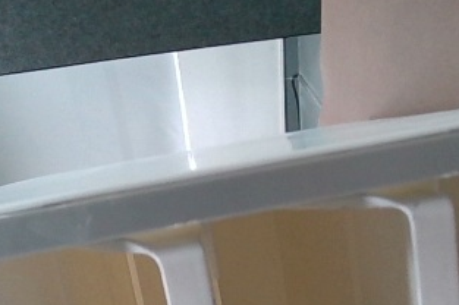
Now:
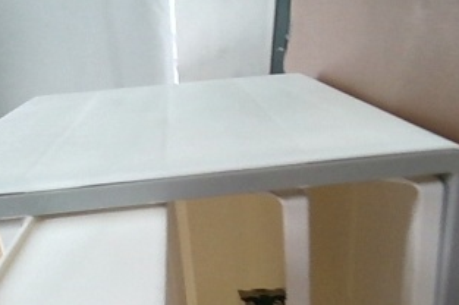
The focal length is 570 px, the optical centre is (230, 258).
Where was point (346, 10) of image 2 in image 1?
[402, 27]
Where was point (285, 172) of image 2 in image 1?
[414, 150]
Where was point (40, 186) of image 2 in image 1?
out of view
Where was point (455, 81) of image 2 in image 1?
out of view
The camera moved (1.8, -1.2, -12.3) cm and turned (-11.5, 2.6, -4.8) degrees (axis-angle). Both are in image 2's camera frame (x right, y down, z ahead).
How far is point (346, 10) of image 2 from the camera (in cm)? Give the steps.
Match in image 1: (402, 27)
Lens distortion: small
With the camera's turn undone = (402, 27) rotated by (11.5, -2.6, 4.8) degrees = (416, -99)
Parallax in y = -99 - 10 = -109 px
Pixels from centre = -99 - 258 = -357 px
Depth = (focal length * move down - pixels from centre * move ahead) / parallax = (570 * (-1.2) - (-357) * (-12.3)) / (-109) = (-684 - 4391.1) / (-109) = -5075.1 / (-109) = 46.6 cm
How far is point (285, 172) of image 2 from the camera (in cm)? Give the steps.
Match in image 1: (414, 150)
Lens distortion: small
With the camera's turn undone = (414, 150) rotated by (11.5, -2.6, 4.8) degrees = (409, 44)
Parallax in y = 44 - 172 = -128 px
Pixels from centre = 44 - 258 = -214 px
Depth = (focal length * move down - pixels from centre * move ahead) / parallax = (570 * (-1.2) - (-214) * (-12.3)) / (-128) = (-684 - 2632.2) / (-128) = -3316.2 / (-128) = 25.9 cm
